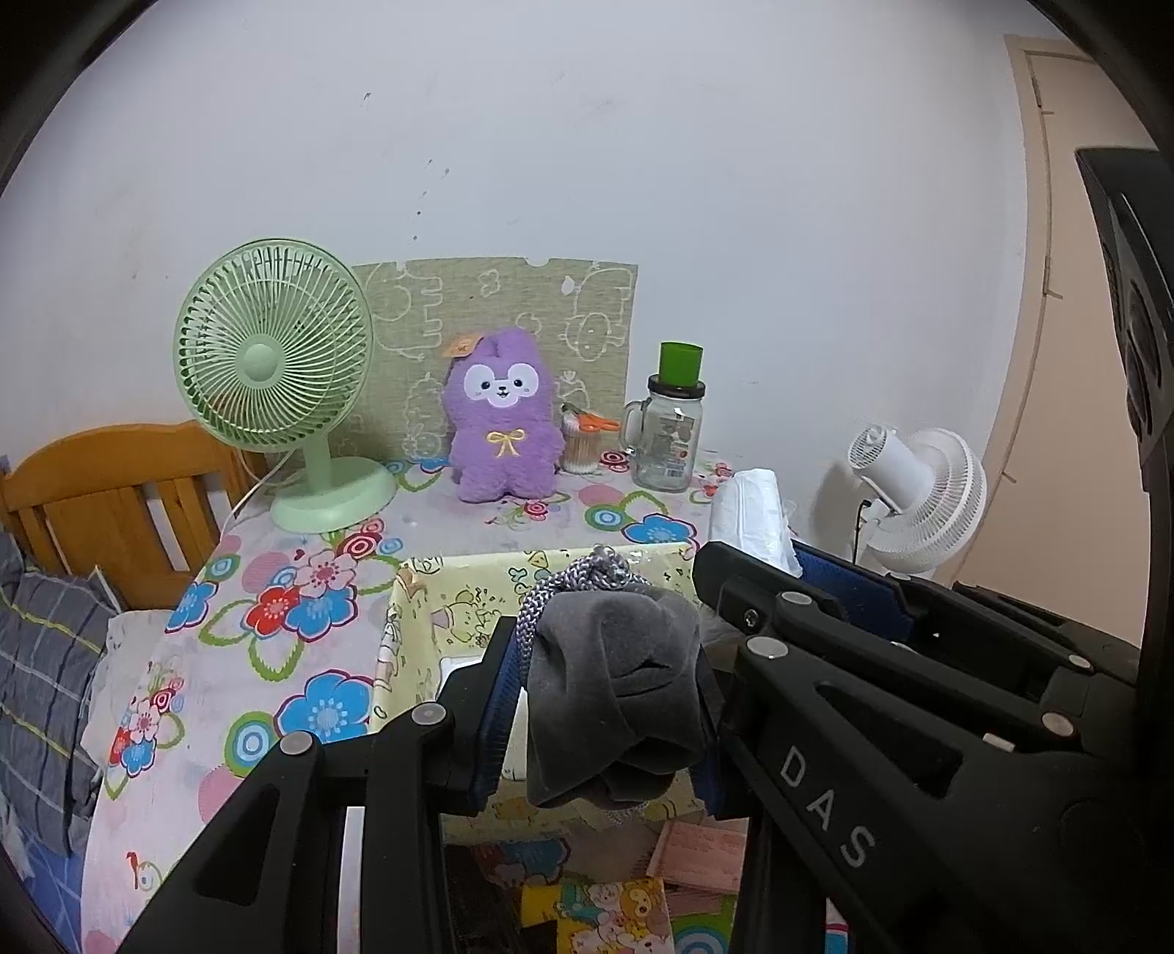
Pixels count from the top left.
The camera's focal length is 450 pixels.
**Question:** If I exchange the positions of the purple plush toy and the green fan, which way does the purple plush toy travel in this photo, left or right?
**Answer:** Left

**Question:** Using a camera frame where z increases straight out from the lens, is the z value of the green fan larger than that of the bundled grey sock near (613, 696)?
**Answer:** Yes

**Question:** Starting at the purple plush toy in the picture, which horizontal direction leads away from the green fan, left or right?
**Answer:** Right

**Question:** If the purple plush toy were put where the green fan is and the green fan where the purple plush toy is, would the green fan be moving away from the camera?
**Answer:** Yes

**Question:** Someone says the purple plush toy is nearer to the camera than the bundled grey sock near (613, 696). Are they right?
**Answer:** No

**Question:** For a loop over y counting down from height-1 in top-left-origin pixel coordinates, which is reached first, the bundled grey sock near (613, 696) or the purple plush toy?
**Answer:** The bundled grey sock

